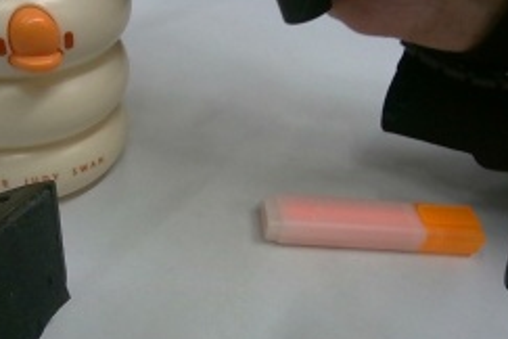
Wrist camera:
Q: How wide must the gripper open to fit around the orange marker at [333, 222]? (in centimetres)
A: 2.4 centimetres
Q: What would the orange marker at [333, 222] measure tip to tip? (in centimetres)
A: 11.4 centimetres
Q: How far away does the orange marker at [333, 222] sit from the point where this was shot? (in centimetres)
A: 22.0 centimetres
